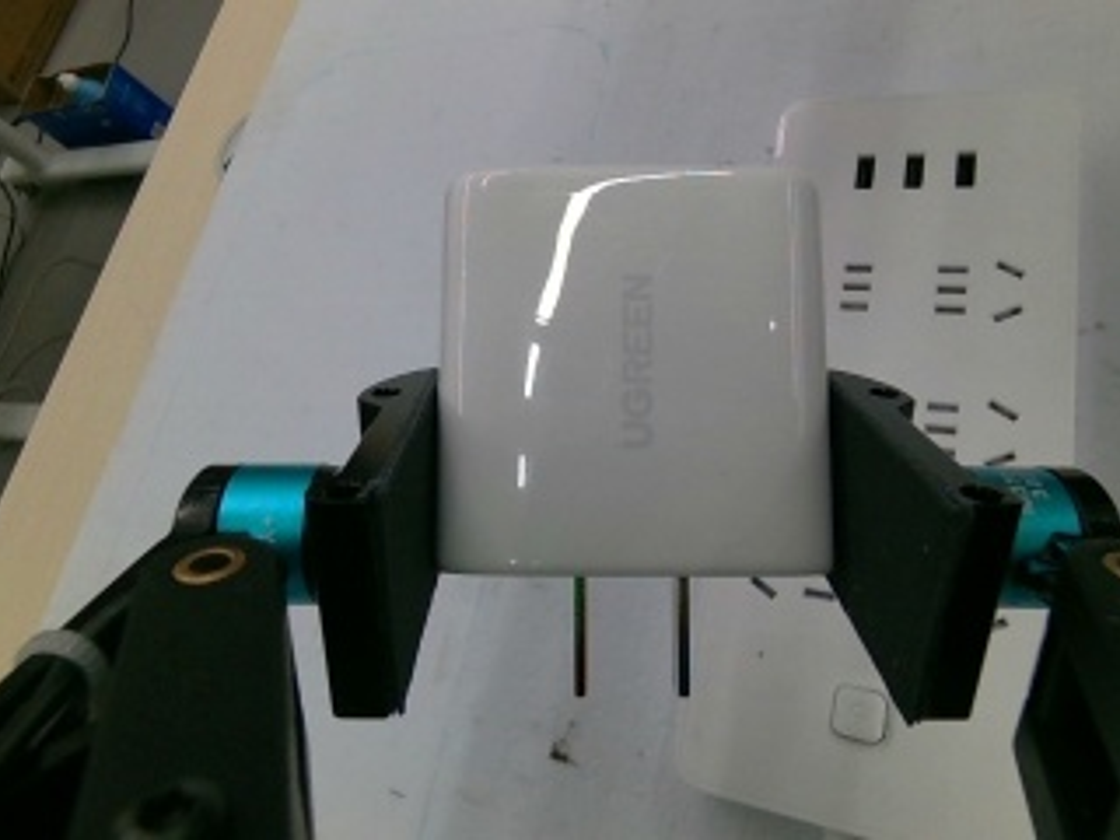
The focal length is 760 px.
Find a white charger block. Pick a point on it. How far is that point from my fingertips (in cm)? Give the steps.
Where the fingertips would meet: at (625, 470), depth: about 11.4 cm
White charger block: at (635, 376), depth: about 7.9 cm
Forward = object depth - fingertip depth = 7.9 - 11.4 = -3.5 cm
Right of the fingertips: about -0.2 cm
Down from the fingertips: about -1.2 cm
Total distance = sqrt(forward^2 + right^2 + down^2) = sqrt((-3.5)^2 + (-0.2)^2 + (-1.2)^2) = 3.7 cm
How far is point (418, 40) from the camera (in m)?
0.38
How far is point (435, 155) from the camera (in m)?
0.34
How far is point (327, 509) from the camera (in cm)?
6.7
